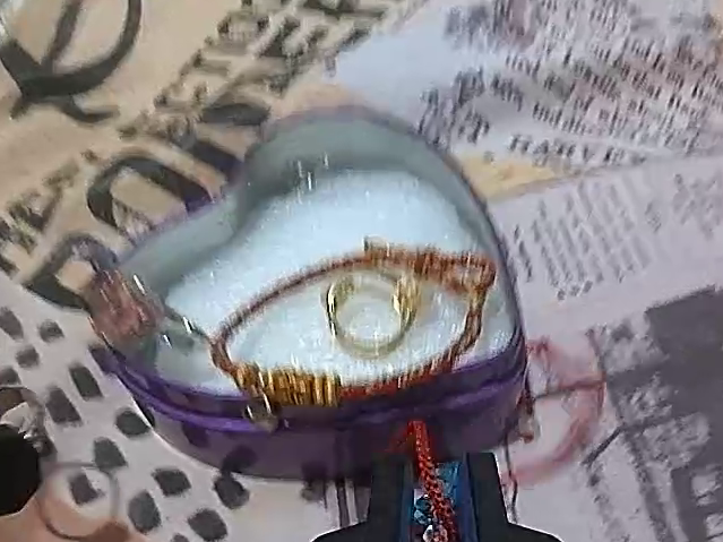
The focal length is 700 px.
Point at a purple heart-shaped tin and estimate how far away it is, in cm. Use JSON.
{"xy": [332, 422], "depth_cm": 13.6}
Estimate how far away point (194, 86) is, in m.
0.25
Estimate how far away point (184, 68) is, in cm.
26.0
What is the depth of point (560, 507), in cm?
14.7
